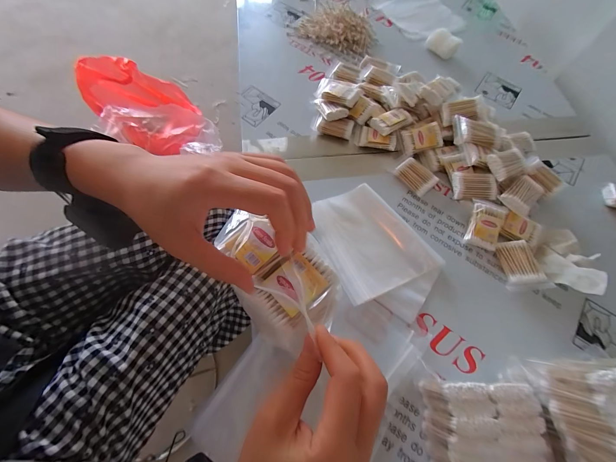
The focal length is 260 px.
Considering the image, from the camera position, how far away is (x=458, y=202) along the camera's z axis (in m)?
0.507

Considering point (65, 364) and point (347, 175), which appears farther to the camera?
point (347, 175)

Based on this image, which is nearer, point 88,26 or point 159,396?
point 159,396

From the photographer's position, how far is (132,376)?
305 millimetres

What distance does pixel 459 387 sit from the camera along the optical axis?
31.9cm

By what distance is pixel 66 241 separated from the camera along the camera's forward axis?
1.129 ft

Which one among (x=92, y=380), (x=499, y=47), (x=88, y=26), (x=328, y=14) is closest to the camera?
(x=92, y=380)

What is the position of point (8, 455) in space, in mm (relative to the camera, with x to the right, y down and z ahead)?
(-284, 213, 248)

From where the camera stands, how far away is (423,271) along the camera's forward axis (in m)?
0.448

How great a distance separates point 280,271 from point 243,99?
537mm

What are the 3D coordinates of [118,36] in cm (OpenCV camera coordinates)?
(-107.0, -109.8, 147.6)

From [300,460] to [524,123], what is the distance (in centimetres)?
80.7

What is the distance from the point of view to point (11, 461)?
0.244 meters

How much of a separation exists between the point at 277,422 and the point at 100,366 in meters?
0.262

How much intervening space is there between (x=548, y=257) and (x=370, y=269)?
0.314 meters

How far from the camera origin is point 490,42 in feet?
2.581

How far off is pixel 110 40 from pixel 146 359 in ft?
6.283

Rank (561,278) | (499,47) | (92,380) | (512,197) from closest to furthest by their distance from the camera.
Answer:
(92,380) → (561,278) → (512,197) → (499,47)

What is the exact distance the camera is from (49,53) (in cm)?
142.7

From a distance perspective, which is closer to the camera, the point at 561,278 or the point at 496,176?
the point at 561,278

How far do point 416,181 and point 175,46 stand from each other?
1.611 meters

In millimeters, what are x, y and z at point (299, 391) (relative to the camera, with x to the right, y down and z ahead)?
(-5, 106, 173)

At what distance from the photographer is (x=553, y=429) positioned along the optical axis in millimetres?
322
